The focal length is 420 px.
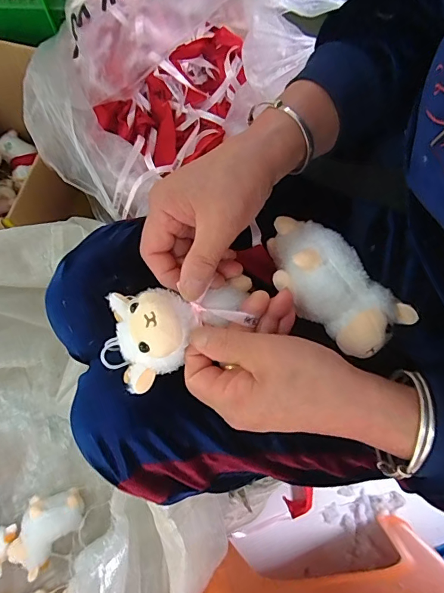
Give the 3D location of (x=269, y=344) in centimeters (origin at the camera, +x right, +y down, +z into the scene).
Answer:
(3.1, 3.0, 27.5)

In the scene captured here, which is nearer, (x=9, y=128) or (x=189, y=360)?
(x=189, y=360)

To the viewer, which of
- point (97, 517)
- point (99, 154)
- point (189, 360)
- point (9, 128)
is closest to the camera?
point (189, 360)

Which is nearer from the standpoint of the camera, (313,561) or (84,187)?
(84,187)

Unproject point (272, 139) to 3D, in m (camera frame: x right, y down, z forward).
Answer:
(0.036, -0.113, 0.292)

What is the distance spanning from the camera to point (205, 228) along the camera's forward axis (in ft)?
0.943

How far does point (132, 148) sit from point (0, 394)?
0.516m

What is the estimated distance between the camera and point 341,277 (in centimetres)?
31.5

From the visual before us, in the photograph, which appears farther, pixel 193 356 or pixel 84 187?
pixel 84 187

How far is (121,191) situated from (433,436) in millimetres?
437

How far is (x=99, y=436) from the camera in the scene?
0.322m

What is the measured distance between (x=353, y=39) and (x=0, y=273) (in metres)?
0.553

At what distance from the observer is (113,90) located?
544 mm

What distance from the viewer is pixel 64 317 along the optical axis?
35.2 centimetres

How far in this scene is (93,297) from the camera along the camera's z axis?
340 millimetres

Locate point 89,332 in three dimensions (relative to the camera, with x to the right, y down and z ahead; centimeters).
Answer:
(-10.7, 2.7, 34.5)

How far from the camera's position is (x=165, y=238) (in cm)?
30.5

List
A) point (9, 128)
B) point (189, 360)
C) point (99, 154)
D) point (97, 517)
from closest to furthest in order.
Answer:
1. point (189, 360)
2. point (99, 154)
3. point (97, 517)
4. point (9, 128)

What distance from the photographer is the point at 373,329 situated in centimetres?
31.4

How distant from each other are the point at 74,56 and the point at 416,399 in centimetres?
60.9

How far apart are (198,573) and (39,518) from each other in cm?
29.2

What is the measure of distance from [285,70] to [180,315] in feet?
1.152

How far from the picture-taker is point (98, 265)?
34.6 centimetres
